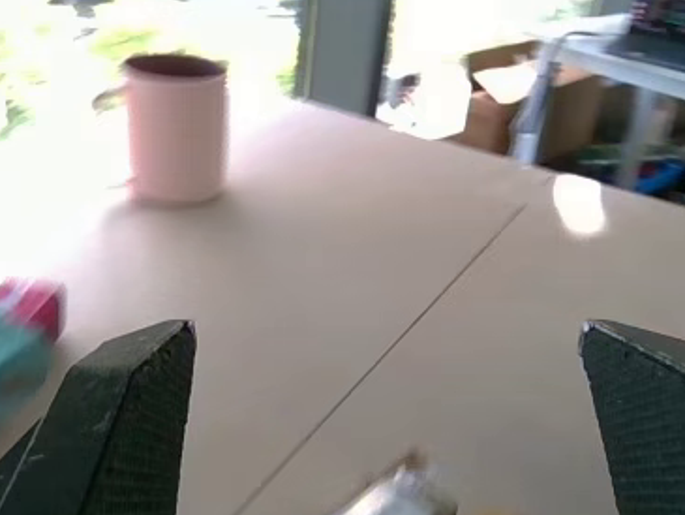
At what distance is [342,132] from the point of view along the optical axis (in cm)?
74.3

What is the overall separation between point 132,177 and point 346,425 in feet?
0.98

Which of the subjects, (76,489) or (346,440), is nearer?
(76,489)

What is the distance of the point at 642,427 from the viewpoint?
8.6 centimetres

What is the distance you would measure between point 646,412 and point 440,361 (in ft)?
1.05

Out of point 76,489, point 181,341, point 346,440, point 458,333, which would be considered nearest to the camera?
point 76,489

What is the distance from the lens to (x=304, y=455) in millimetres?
320

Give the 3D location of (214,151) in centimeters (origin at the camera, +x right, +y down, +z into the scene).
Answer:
(-9.4, -7.8, 55.5)

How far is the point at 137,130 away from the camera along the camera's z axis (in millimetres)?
546

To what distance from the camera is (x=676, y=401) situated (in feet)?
0.26

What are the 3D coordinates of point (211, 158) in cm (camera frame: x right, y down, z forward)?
(-9.6, -7.2, 55.3)

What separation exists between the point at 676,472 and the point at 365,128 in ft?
2.31

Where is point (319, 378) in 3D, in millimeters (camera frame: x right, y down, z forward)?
(-11, 61, 374)

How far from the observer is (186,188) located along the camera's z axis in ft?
1.81

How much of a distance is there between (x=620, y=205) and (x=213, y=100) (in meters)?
0.37

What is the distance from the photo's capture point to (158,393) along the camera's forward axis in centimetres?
8.5

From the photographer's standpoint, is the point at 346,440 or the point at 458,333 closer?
the point at 346,440

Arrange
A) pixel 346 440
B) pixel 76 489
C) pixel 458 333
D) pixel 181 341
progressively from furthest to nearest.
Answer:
pixel 458 333, pixel 346 440, pixel 181 341, pixel 76 489

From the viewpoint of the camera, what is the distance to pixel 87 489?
6.2 cm

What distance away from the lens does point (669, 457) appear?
3.13 inches

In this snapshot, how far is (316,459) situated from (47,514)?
26.7cm
